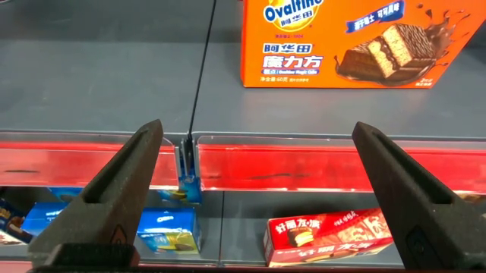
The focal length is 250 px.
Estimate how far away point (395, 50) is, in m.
0.210
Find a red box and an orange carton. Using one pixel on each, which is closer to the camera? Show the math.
Red box: pixel (328, 236), depth ~ 46.3 cm
Orange carton: pixel (342, 44), depth ~ 20.5 cm
Depths: 20.5 < 46.3
Closer: orange carton
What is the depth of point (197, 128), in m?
0.206
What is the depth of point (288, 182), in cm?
21.9
